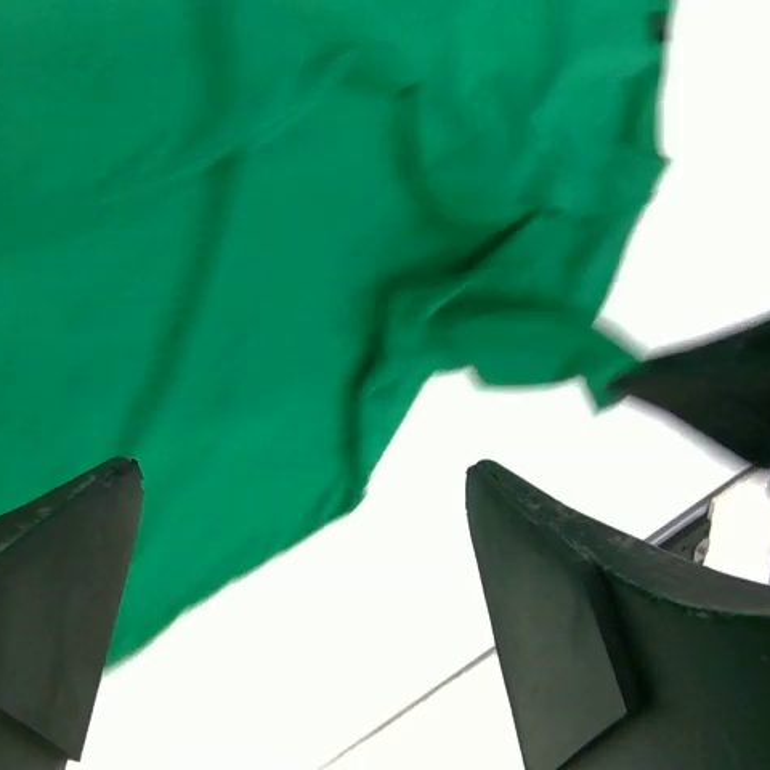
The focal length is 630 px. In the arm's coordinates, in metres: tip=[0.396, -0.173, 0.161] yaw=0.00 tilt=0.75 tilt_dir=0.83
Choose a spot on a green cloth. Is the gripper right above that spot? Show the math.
Green cloth: at (186, 236)
Where the gripper would land: (129, 330)
Offset right in the image ≈ 0.027 m
Offset up in the image ≈ 0.038 m
Image right, in the arm's axes = (cos(yaw), sin(yaw)) = (cos(0.00), sin(0.00)) = (1.000, 0.000)
Image up, in the arm's axes = (-sin(yaw), cos(yaw)) = (0.000, 1.000)
Move = offset right × image right + offset up × image up = 0.027 × (1.000, 0.000) + 0.038 × (0.000, 1.000) = (0.027, 0.038) m
New position = tip + move = (0.396, -0.173) + (0.027, 0.038) = (0.423, -0.135) m
Distance to move = √(0.027² + 0.038²) = 0.047 m
Lined up (within 0.02 m)? 0.047 ≥ 0.02, so no
